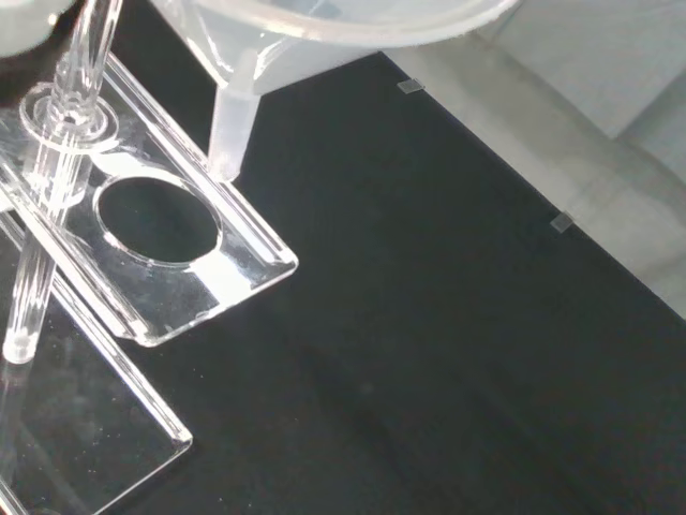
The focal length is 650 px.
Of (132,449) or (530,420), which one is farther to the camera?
(530,420)

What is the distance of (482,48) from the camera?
838 mm

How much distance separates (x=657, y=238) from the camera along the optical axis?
0.770 m

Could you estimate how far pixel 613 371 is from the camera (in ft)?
2.008

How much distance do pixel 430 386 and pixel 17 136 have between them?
13.59 inches

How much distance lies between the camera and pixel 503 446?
0.489 m

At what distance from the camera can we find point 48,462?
13.31 inches

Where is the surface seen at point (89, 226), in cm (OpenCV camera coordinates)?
(-8.6, -1.1, 22.2)

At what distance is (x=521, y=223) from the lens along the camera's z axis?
71.0 centimetres

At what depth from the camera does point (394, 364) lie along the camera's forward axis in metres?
0.494

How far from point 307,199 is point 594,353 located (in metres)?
0.304

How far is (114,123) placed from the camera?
0.258 metres

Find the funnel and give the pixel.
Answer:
(323, 32)

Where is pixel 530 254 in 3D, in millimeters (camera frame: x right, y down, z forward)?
(190, -4, 678)

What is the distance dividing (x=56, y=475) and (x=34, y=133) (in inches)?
7.34

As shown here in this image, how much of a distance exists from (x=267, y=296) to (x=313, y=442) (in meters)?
0.115

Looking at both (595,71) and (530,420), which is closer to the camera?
(530,420)

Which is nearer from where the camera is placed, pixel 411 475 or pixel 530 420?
pixel 411 475
